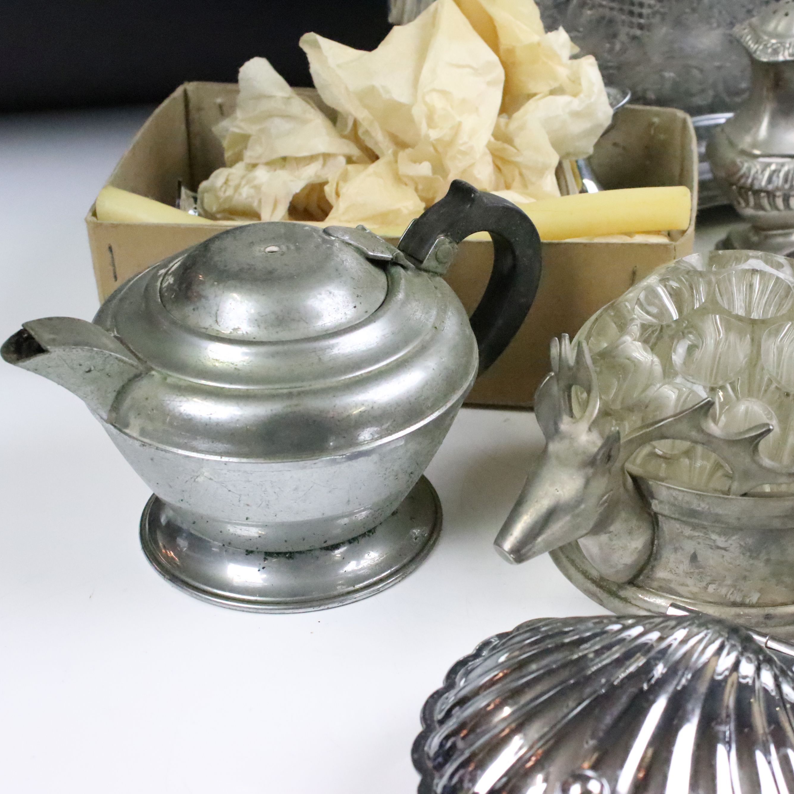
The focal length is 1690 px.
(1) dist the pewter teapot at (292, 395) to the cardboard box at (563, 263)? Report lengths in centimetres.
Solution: ~19.0 cm
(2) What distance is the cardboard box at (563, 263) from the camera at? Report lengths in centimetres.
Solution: ~75.6 cm
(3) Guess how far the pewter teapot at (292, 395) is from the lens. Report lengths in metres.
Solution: ~0.605 m
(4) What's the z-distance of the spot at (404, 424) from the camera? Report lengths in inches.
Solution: ~24.6 in
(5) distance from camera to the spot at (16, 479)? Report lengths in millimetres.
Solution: ~739 mm
